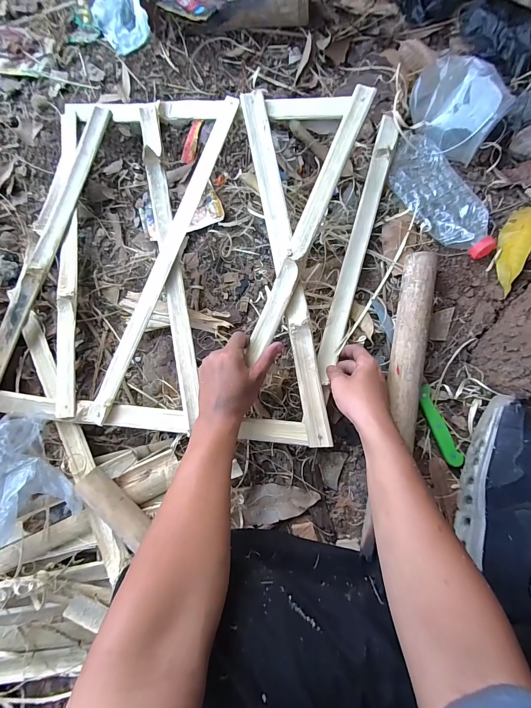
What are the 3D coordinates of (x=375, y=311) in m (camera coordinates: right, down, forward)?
(0.164, -0.064, 0.476)

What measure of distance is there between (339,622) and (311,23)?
91.5cm

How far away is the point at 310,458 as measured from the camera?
1.518 feet

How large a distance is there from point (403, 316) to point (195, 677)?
425 mm

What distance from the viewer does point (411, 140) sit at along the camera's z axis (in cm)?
49.4

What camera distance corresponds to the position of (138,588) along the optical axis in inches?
9.82

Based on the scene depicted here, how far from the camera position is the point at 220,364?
15.19 inches

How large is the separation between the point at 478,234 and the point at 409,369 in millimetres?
220

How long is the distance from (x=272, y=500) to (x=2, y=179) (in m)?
0.696

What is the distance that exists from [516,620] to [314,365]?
35.5 centimetres

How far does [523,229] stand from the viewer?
42.9 cm

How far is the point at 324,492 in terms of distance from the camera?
46.4cm

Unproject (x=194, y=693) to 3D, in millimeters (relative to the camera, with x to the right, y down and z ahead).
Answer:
(-50, 241, 226)

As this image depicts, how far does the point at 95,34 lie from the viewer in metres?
0.598

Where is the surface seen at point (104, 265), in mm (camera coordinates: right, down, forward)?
(-263, -145, 520)

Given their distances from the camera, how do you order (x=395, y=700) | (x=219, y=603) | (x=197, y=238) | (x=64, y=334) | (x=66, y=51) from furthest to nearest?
(x=66, y=51)
(x=197, y=238)
(x=64, y=334)
(x=395, y=700)
(x=219, y=603)

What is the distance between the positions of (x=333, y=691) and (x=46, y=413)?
455mm

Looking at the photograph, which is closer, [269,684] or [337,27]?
[269,684]

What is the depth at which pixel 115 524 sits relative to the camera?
39.2 cm

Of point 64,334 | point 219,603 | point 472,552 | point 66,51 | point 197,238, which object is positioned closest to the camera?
point 219,603

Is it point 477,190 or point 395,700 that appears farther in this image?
point 477,190

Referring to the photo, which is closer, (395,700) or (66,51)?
(395,700)

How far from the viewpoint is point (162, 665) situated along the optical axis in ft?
0.728
